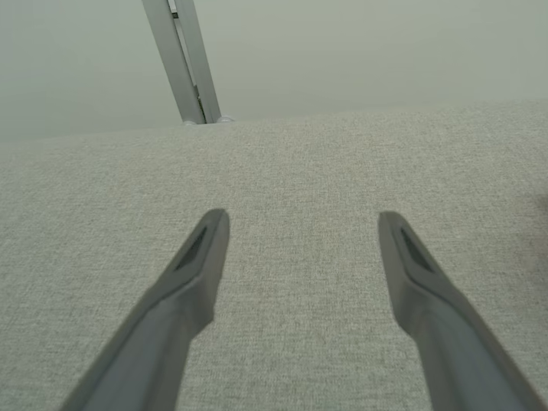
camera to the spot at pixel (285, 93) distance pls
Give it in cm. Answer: 66.6
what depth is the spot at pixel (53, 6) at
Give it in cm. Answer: 59.7
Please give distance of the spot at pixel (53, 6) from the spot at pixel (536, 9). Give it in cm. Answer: 76.5
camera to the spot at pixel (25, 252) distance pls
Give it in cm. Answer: 25.9
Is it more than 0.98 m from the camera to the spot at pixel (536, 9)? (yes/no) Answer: No
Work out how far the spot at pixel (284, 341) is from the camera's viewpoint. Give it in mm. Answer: 184
